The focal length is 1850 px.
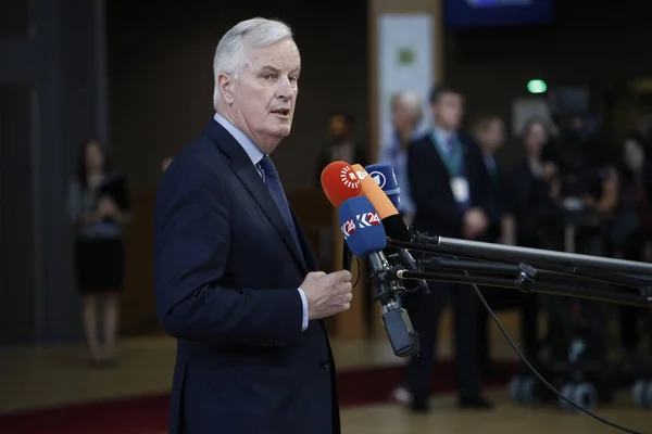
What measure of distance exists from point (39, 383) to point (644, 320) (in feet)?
14.1

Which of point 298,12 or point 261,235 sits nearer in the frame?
point 261,235

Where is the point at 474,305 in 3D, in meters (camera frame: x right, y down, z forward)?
(0.84, 0.50, 10.53)

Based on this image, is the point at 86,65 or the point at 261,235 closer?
the point at 261,235

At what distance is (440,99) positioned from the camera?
10324mm

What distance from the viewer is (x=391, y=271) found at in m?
3.53

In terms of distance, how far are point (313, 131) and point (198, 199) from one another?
1741 cm

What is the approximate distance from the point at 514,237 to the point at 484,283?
360 inches

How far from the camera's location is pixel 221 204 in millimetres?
3762

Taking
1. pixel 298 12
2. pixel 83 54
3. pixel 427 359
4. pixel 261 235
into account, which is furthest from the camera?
pixel 298 12

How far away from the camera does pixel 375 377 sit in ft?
40.4

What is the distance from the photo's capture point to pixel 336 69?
2115 centimetres

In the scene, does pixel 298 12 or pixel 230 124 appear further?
pixel 298 12

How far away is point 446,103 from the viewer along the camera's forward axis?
10.3 metres

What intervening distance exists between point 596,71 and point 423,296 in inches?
398

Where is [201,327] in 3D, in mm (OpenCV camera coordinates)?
(-246, 218, 3661)

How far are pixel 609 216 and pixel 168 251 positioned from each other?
7586 mm

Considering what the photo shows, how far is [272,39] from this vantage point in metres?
3.94

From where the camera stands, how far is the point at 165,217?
12.4 ft

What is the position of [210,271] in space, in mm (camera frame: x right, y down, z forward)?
(-230, 109, 3673)

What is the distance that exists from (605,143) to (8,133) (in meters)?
6.43

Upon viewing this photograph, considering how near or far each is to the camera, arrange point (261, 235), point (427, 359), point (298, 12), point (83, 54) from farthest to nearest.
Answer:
point (298, 12) → point (83, 54) → point (427, 359) → point (261, 235)

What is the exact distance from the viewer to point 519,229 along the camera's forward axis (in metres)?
11.8
